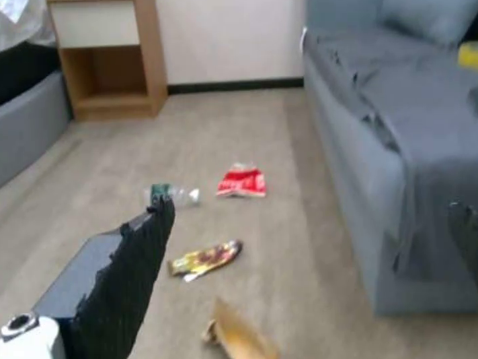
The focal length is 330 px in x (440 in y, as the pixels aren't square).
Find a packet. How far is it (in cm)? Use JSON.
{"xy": [243, 182], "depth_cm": 113.8}
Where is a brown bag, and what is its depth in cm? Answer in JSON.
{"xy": [243, 353], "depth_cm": 65.1}
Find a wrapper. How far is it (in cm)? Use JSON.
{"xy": [204, 260], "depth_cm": 87.7}
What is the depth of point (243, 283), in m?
0.835
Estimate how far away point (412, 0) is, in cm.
133.1
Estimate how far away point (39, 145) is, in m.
1.364
